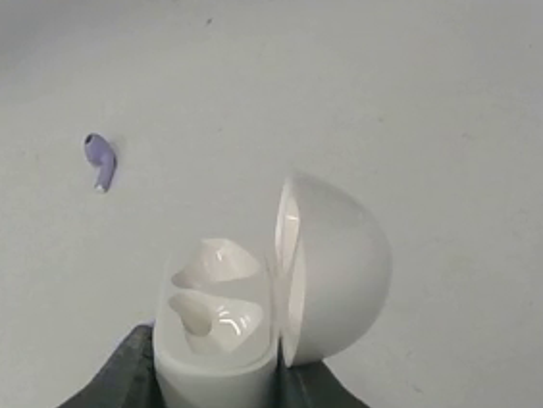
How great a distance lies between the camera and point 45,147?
417 millimetres

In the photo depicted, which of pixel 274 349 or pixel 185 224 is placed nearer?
pixel 274 349

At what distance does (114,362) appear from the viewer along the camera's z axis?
120 mm

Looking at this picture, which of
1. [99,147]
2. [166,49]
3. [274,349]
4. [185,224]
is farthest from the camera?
[166,49]

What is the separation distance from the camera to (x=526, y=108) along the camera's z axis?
36.3cm

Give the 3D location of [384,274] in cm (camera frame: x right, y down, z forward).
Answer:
(1.9, 1.2, 12.8)

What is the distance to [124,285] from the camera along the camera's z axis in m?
0.349

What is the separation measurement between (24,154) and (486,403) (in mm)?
278

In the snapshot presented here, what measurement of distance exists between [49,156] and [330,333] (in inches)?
12.70

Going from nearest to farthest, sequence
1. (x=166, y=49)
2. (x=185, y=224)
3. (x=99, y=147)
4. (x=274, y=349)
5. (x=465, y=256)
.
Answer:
(x=274, y=349), (x=465, y=256), (x=185, y=224), (x=99, y=147), (x=166, y=49)

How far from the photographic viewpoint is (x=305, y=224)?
121mm

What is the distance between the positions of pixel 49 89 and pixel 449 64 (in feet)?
0.754

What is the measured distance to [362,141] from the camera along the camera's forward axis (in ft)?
1.218

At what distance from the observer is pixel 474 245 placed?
1.062 feet

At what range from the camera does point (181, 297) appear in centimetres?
12.7

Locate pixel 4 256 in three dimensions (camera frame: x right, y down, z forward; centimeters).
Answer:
(-13.7, 2.7, 37.5)

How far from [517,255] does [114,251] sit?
0.184 meters

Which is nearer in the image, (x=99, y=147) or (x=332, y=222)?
(x=332, y=222)

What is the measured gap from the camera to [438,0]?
0.419 m

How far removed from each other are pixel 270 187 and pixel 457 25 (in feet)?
0.444

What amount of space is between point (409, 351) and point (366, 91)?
147mm

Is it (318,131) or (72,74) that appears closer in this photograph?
(318,131)

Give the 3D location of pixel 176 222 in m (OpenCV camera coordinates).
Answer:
(-0.047, 0.009, 0.365)
